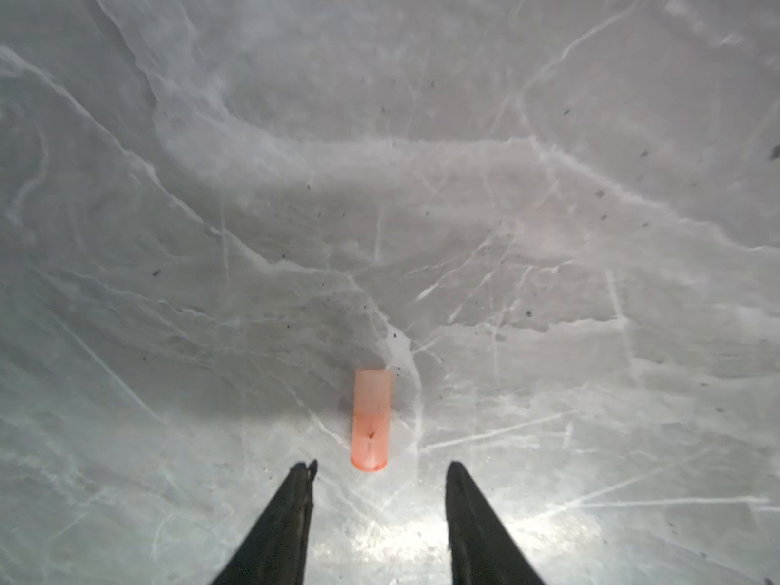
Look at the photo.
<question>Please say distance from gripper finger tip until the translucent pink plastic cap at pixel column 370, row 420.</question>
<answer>roughly 3.7 cm</answer>
